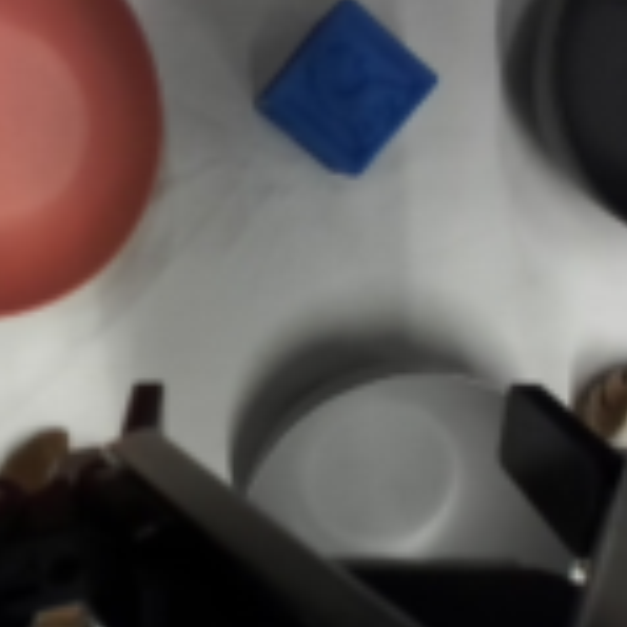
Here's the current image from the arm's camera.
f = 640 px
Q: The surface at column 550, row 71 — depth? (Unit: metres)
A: approximately 0.298 m
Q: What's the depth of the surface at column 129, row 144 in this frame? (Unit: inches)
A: approximately 11.5 in
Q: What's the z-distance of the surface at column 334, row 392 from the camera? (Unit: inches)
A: approximately 12.5 in
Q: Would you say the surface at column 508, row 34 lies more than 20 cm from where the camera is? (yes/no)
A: yes
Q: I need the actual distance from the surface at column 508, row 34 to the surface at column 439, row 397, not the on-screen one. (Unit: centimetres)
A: approximately 19.1 cm
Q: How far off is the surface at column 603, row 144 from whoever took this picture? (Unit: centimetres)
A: approximately 36.1 cm
